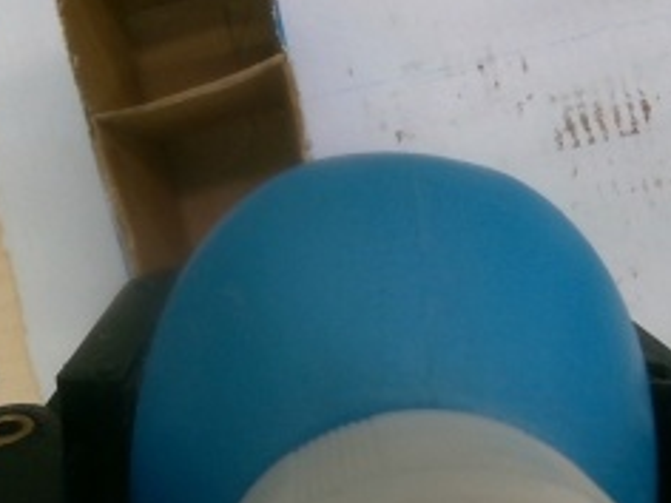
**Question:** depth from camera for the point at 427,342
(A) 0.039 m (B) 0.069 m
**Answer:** B

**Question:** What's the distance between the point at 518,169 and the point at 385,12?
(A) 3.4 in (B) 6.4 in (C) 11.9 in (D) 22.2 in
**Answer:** B

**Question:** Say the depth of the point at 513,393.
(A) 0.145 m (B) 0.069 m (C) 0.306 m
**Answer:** B

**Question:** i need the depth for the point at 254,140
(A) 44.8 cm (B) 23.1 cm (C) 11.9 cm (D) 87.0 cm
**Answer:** A

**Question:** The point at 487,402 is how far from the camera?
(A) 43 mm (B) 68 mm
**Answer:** B

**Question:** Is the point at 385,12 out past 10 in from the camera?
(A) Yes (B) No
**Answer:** A

